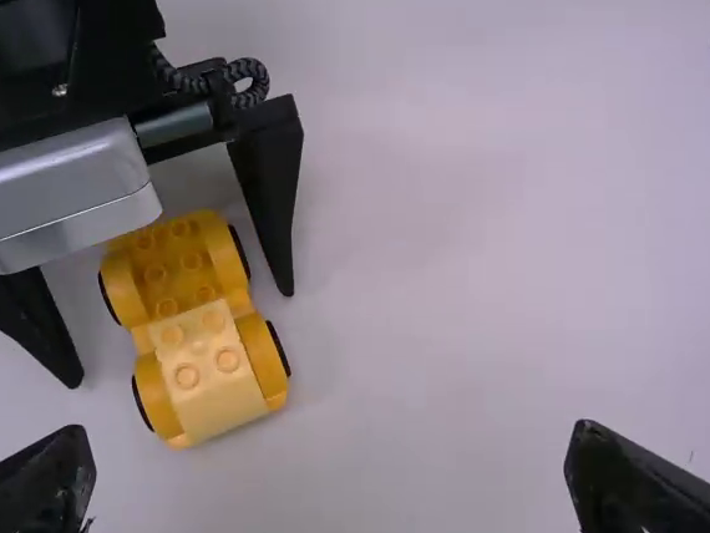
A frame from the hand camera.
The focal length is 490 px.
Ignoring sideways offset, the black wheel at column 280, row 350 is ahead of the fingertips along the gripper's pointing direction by 0.108 meters.
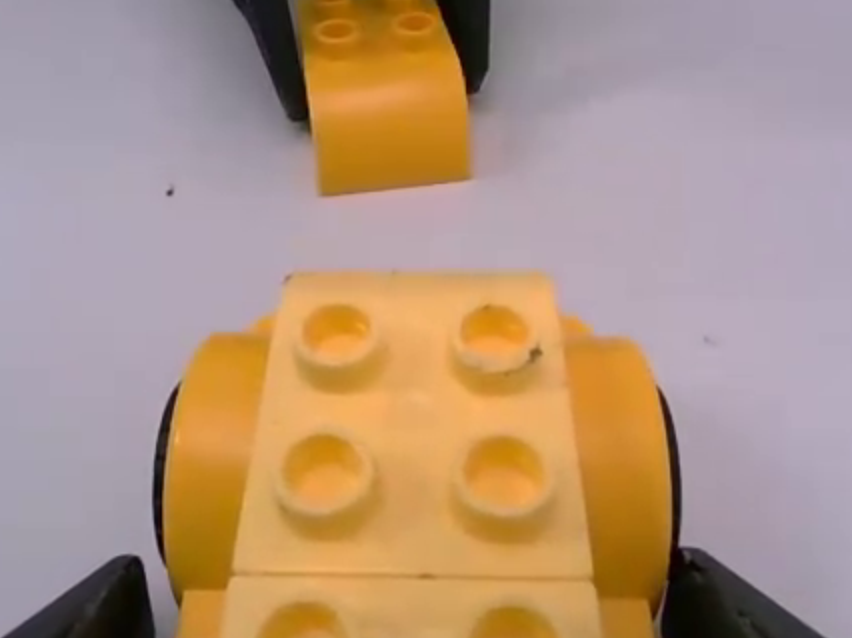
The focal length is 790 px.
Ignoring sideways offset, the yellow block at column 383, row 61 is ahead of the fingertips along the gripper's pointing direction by 0.096 meters.
